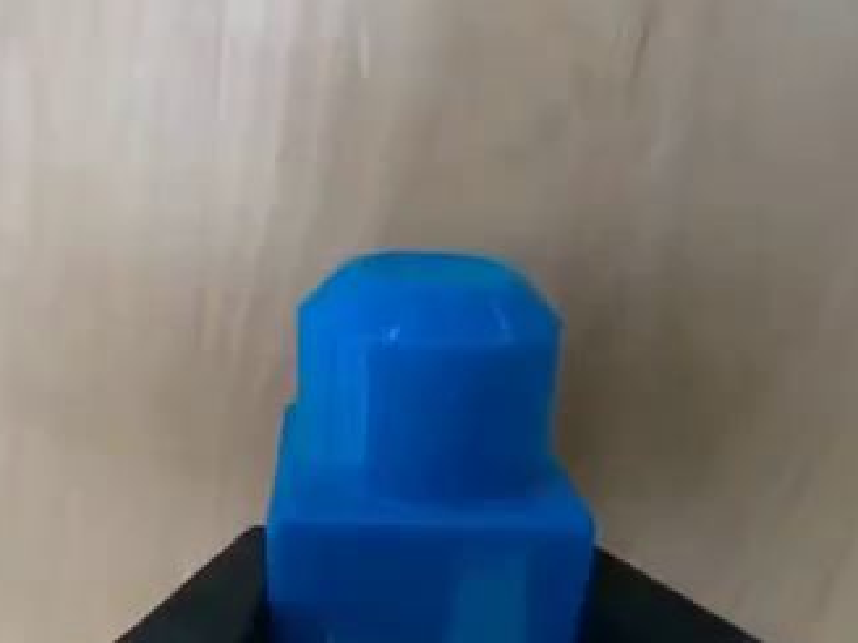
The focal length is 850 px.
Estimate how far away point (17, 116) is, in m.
0.11
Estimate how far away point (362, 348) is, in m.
0.08
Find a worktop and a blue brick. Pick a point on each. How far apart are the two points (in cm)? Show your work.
Worktop: pixel (840, 294), depth ≈ 10.7 cm
Blue brick: pixel (425, 581), depth ≈ 8.1 cm
Offset across the image ≈ 6.5 cm
Depth offset = 10.7 − 8.1 = 2.6 cm
Total distance = √(offset across the image² + depth offset²) = √(6.5² + 2.6²) = 7.0 cm
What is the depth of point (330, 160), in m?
0.10
